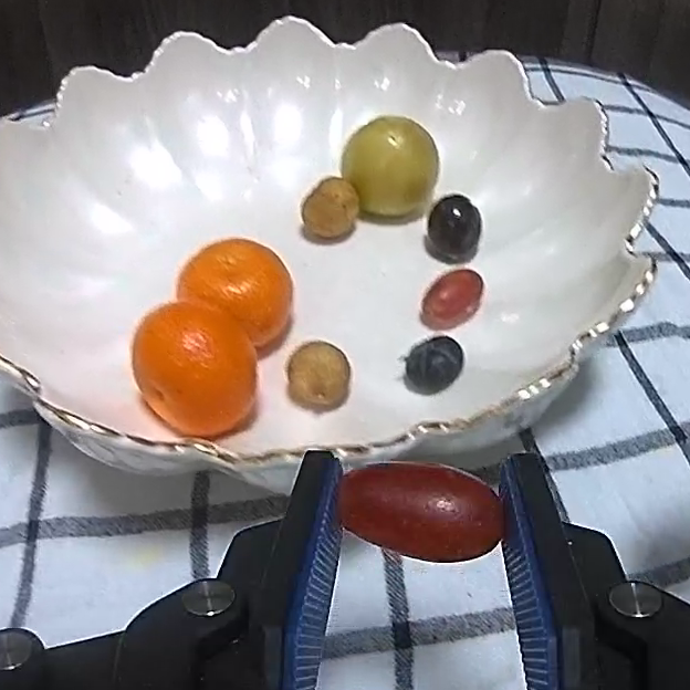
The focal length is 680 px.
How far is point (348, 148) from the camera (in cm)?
31.0
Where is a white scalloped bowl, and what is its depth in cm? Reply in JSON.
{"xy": [81, 229], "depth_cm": 28.3}
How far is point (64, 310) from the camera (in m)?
0.249
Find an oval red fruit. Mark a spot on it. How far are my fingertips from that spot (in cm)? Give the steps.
Where the fingertips would meet: at (418, 477), depth ≈ 13.1 cm
Oval red fruit: at (413, 508), depth ≈ 11.1 cm
Ahead = object depth − fingertip depth = 11.1 − 13.1 = -2.0 cm
Right of the fingertips ≈ -0.1 cm
Down from the fingertips ≈ 0.0 cm
Straight-line distance = √(ahead² + right² + down²) = √((-2.0)² + (-0.1)² + 0.0²) = 2.0 cm
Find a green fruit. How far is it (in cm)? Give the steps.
Position in the image: (387, 158)
Opposite edges: (390, 116), (390, 217)
Size in pixels = 217 − 116 = 101 px
Real size ≈ 4.7 cm
Distance from the camera = focal length × real size / size in pixels = 680 × 4.7 / 101 = 31.6 cm
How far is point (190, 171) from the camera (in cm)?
33.1
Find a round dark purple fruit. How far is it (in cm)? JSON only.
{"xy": [456, 223], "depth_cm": 29.5}
